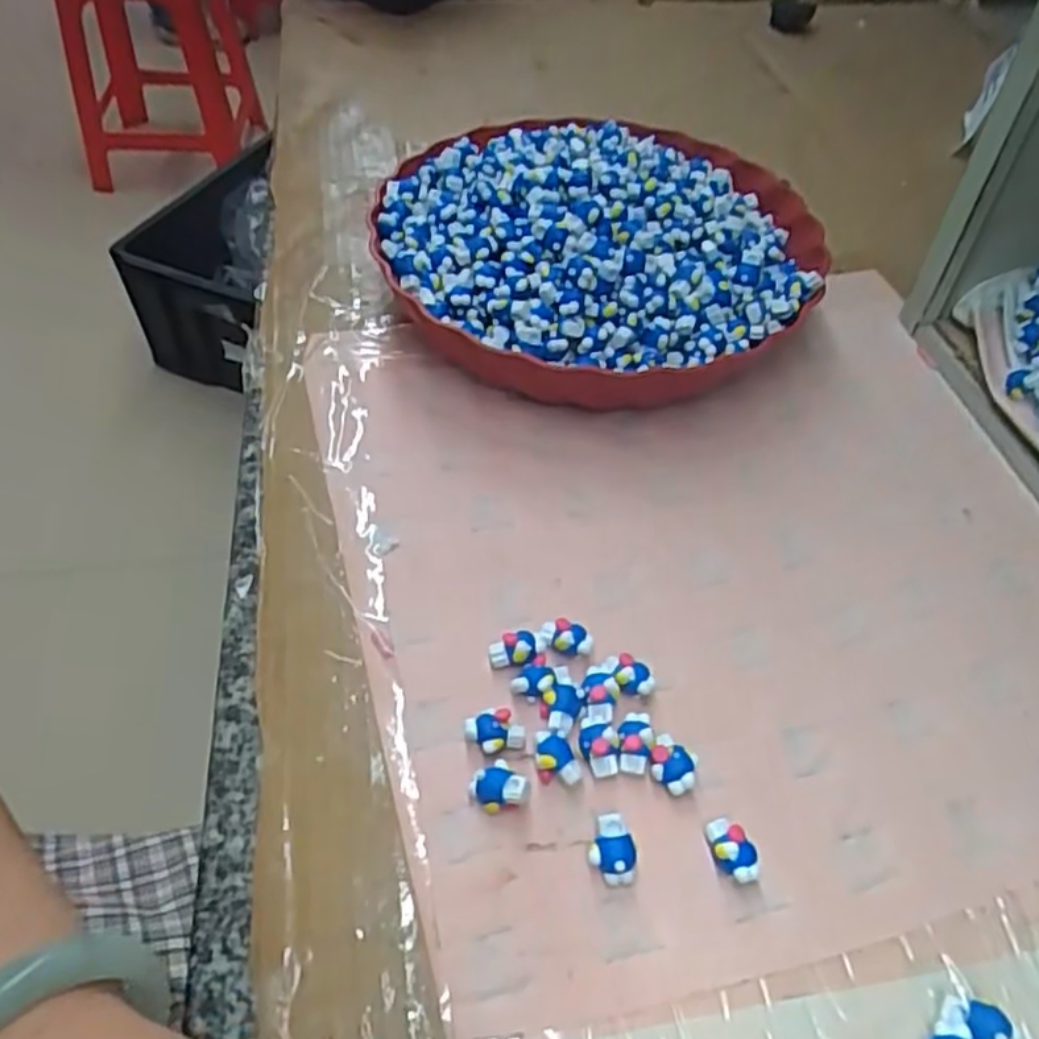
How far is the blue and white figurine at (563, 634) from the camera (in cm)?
34.2
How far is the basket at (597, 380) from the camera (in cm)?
46.9
